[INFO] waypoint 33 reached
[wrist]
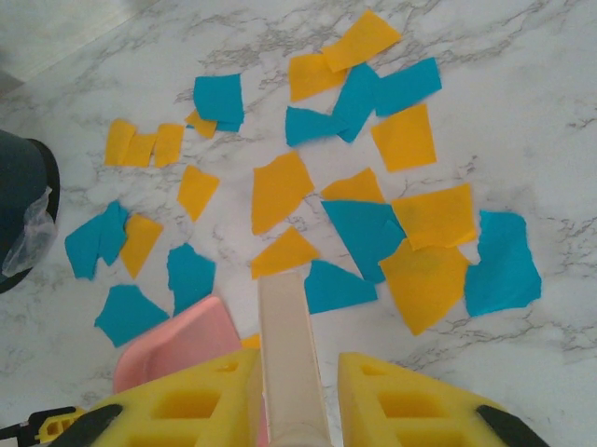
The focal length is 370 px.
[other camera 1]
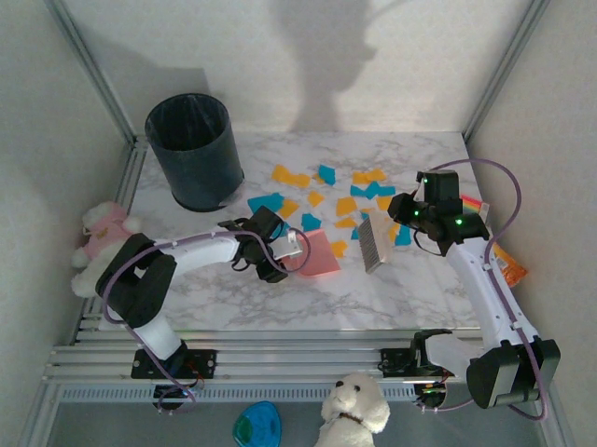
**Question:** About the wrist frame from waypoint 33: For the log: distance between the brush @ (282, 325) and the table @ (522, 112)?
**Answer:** Roughly 0.277 m.

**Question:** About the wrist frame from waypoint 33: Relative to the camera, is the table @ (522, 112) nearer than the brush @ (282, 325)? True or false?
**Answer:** False.

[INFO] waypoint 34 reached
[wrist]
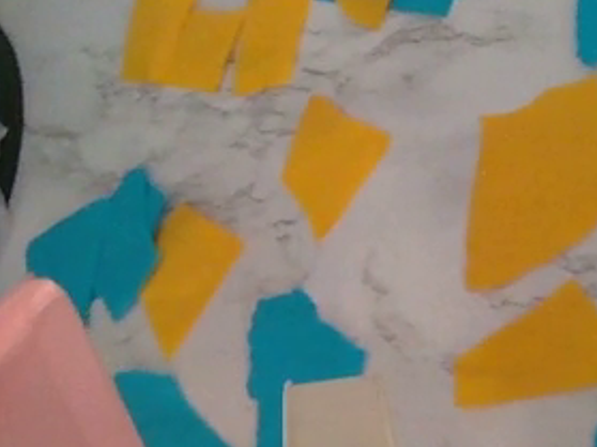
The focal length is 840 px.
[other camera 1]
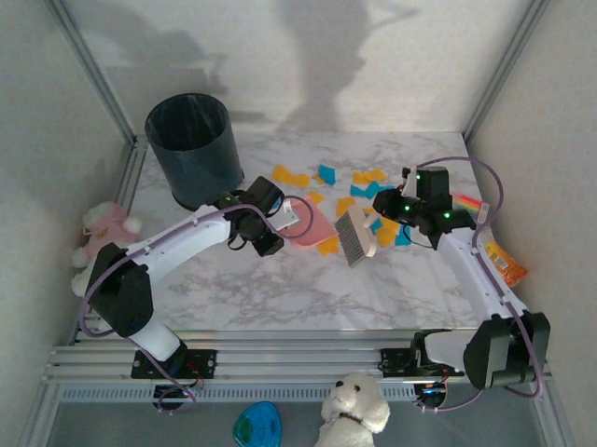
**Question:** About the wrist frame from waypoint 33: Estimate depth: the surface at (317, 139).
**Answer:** Roughly 0.344 m.

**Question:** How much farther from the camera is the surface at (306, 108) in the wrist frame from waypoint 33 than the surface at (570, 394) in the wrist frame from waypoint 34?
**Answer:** 0.084 m.

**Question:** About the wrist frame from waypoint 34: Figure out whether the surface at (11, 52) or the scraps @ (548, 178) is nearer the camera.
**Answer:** The scraps @ (548, 178).

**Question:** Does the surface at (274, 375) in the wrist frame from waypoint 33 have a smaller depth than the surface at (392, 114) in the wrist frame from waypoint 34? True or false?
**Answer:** True.

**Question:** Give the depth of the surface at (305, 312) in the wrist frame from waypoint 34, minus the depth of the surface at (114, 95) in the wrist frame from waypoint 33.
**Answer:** -0.136 m.

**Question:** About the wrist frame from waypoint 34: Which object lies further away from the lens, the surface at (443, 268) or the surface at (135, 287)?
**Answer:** The surface at (135, 287).

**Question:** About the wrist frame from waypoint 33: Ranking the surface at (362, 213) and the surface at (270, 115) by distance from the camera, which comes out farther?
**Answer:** The surface at (270, 115).

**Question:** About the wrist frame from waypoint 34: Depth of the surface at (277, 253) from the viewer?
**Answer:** Roughly 0.369 m.

